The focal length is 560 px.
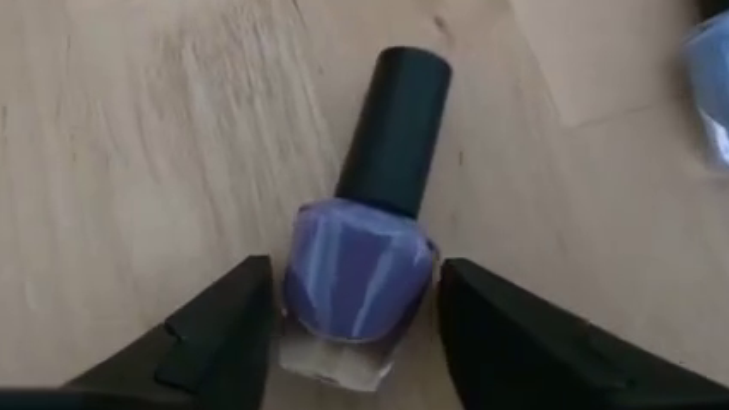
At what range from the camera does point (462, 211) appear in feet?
0.365

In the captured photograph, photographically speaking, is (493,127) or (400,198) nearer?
(400,198)

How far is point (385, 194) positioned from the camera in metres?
0.093

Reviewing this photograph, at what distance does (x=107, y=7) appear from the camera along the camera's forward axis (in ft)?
0.362

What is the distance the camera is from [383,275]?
88 mm

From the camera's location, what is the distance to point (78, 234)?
0.102 meters

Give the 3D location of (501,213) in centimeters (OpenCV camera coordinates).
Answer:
(2.6, 0.2, 11.2)

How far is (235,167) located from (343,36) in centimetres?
3.6

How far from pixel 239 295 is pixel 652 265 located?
8.0cm

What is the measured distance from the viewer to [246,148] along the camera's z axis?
4.27 inches

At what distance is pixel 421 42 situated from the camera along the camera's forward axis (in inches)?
4.59

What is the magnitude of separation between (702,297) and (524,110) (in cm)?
4.8

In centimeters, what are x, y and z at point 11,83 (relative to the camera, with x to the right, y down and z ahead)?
(-7.3, -2.5, 10.5)

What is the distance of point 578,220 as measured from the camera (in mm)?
114

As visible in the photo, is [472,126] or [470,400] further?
[472,126]

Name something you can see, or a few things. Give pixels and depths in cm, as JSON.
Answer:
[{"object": "glossy purple bottle", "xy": [357, 273], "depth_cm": 8.8}]

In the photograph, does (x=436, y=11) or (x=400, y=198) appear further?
(x=436, y=11)

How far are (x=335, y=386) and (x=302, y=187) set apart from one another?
0.037 m
